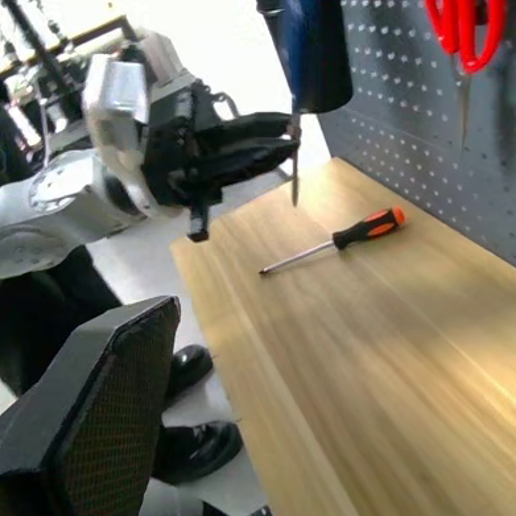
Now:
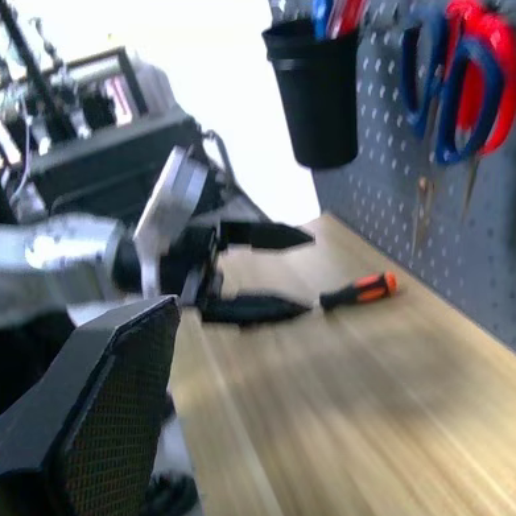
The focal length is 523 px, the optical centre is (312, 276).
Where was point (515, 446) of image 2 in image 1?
out of view
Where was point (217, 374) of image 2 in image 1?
[243, 316]
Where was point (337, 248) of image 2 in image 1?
[347, 190]
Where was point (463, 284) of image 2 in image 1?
[466, 209]
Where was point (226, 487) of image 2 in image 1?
[259, 412]
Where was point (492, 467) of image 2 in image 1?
[497, 371]
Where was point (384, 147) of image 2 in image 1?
[380, 84]
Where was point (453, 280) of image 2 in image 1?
[456, 207]
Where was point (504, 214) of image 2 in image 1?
[494, 134]
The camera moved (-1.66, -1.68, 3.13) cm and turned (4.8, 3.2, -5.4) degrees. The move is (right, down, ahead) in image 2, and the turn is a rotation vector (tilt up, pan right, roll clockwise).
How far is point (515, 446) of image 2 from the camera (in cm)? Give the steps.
Same point in image 1: out of view, so can't triangulate
Depth by eye: about 37.4 cm
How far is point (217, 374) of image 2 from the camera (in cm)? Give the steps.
Same point in image 1: (243, 316)
Lens distortion: small
Without the rotation = (243, 316) rotated by (-4.8, -3.2, 5.4) degrees = (207, 353)
Parallax in y = 353 - 374 = -21 px
Pixels from centre = 353 - 276 = 77 px
Depth = (focal length * move down - pixels from centre * move ahead) / parallax = (523 * (-1.68) - 77 * 3.13) / (-21) = (-878.64 - 241.01) / (-21) = -1119.65 / (-21) = 53.3 cm
